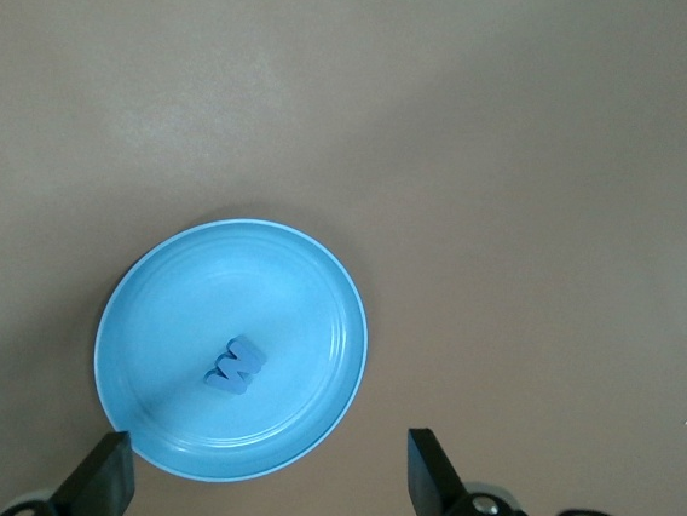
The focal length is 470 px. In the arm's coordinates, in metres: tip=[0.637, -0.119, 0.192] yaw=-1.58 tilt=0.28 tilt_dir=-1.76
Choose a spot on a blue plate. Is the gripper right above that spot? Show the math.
Blue plate: pixel (258, 282)
Where the gripper would land: (214, 306)
Gap right in the image ~ 0.034 m
Gap up in the image ~ 0.015 m
Image right, in the arm's axes = (cos(yaw), sin(yaw)) = (cos(-1.58), sin(-1.58)) = (-0.009, -1.000)
Image up, in the arm's axes = (-sin(yaw), cos(yaw)) = (1.000, -0.009)
Move = gap right * image right + gap up * image up = 0.034 * (-0.009, -1.000) + 0.015 * (1.000, -0.009) = (0.015, -0.034) m
Target = tip + move = (0.637, -0.119) + (0.015, -0.034) = (0.652, -0.153) m
Length of the move = sqrt(0.015**2 + (-0.034)**2) = 0.037 m
Lined up (within 0.02 m)? 0.037 >= 0.02, so no
